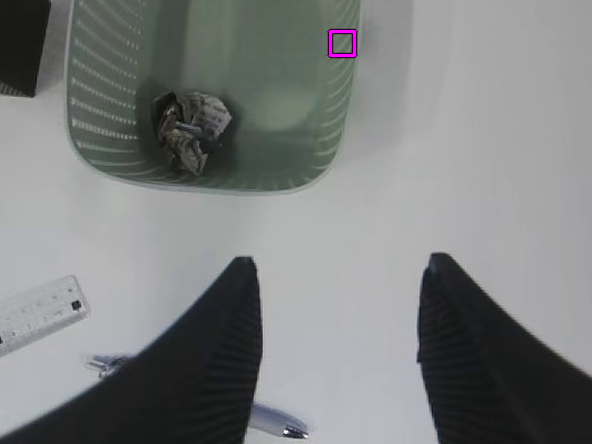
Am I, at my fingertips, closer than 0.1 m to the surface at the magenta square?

no

